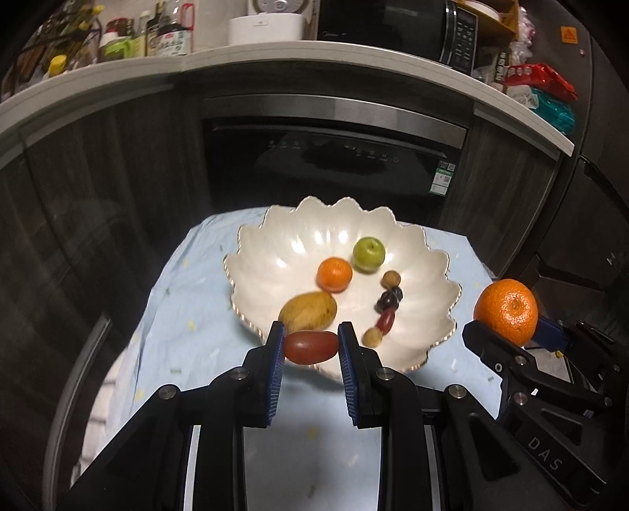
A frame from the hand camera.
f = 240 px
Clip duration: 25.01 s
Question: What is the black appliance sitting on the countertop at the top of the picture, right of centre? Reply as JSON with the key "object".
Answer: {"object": "microwave"}

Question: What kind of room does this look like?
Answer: A kitchen

Question: How far away from the viewer does the small red oblong fruit near column 311, row 346 sit?
Answer: roughly 104 mm

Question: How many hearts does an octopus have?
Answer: Three hearts

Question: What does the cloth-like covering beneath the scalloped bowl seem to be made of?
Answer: Fabric

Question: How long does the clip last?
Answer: The clip lasts 25.01 seconds.

